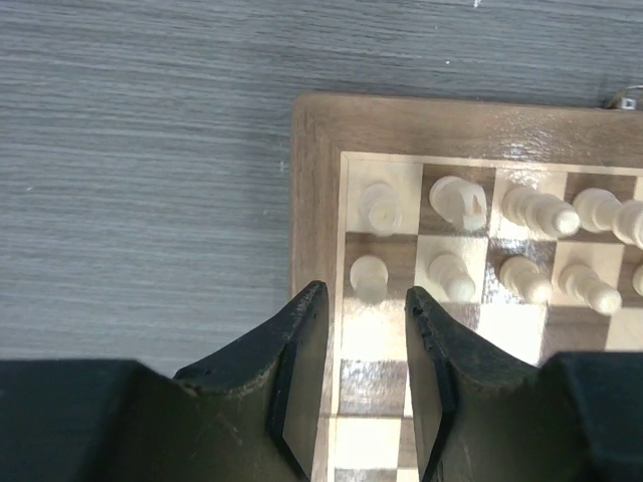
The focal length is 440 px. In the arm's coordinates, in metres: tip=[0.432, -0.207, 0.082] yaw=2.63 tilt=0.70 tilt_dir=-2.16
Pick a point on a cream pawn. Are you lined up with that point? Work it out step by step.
Cream pawn: at (369, 277)
Spot straight below the gripper: (360, 269)
Offset right in the image ≈ 0.004 m
Offset up in the image ≈ -0.003 m
Image right, in the arm's axes = (cos(yaw), sin(yaw)) = (cos(2.63), sin(2.63)) = (-0.872, 0.490)
Image up, in the arm's axes = (-sin(yaw), cos(yaw)) = (-0.490, -0.872)
Move = offset right × image right + offset up × image up = 0.004 × (-0.872, 0.490) + (-0.003) × (-0.490, -0.872) = (-0.002, 0.005) m
Target = tip + move = (0.432, -0.207) + (-0.002, 0.005) = (0.430, -0.202) m
Length of the move = √((-0.002)² + 0.005²) = 0.005 m
Lined up (within 0.02 m)? 0.005 < 0.02, so yes
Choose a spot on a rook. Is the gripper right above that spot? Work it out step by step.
Rook: at (380, 206)
Spot straight below the gripper: (360, 269)
Offset right in the image ≈ 0.009 m
Offset up in the image ≈ 0.028 m
Image right, in the arm's axes = (cos(yaw), sin(yaw)) = (cos(2.63), sin(2.63)) = (-0.872, 0.490)
Image up, in the arm's axes = (-sin(yaw), cos(yaw)) = (-0.490, -0.872)
Move = offset right × image right + offset up × image up = 0.009 × (-0.872, 0.490) + 0.028 × (-0.490, -0.872) = (-0.022, -0.020) m
Target = tip + move = (0.432, -0.207) + (-0.022, -0.020) = (0.410, -0.227) m
Length of the move = √((-0.022)² + (-0.020)²) = 0.030 m
Lined up (within 0.02 m)? 0.030 ≥ 0.02, so no
